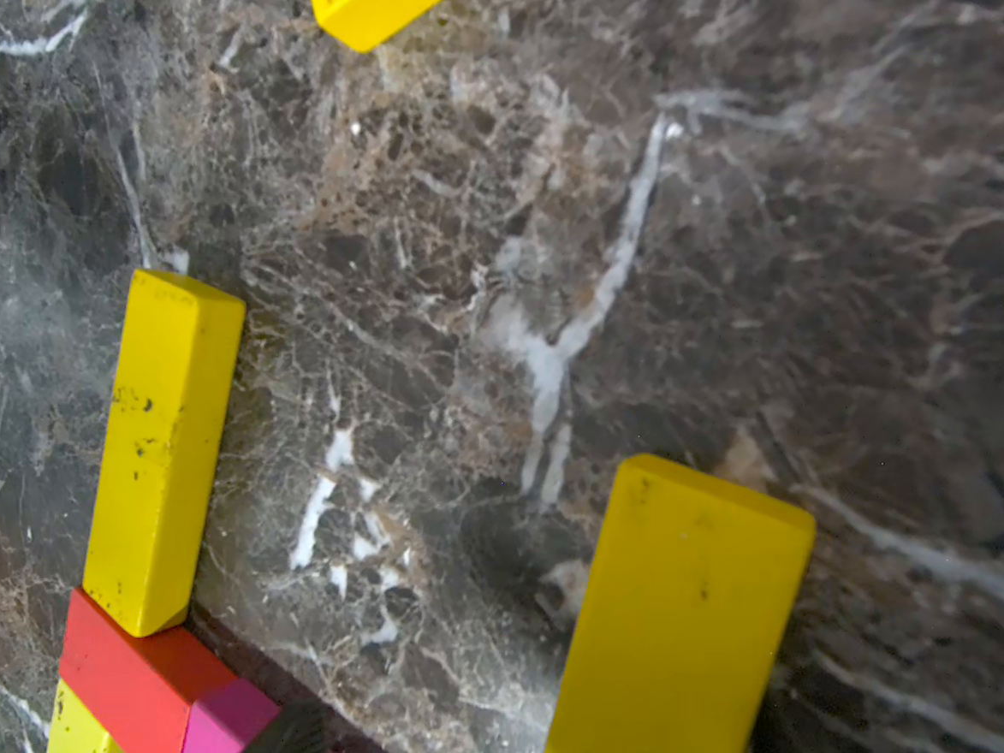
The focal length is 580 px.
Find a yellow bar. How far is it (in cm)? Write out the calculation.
Position in the image: (703, 548)
Edge pixels: (565, 672), (753, 723)
Size in pixels = sqrt((753 - 565)^2 + (723 - 672)^2) = 195 px
Actual size ≈ 3.0 cm
Distance from the camera = focal length * actual size / size in pixels = 580 * 3.0 / 195 = 8.9 cm
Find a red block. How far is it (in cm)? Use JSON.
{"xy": [137, 680], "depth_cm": 15.6}
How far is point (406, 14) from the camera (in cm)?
12.5
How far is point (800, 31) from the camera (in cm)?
9.3
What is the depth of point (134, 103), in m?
0.176
